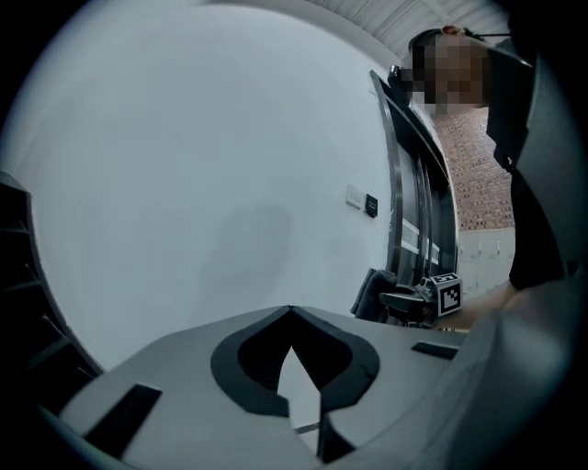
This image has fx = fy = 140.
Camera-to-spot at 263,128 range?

16.6 inches

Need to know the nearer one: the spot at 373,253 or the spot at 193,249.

the spot at 193,249

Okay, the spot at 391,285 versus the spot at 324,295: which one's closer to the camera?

the spot at 391,285

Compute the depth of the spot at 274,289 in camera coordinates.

15.6 inches

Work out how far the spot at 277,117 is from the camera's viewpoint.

17.5 inches

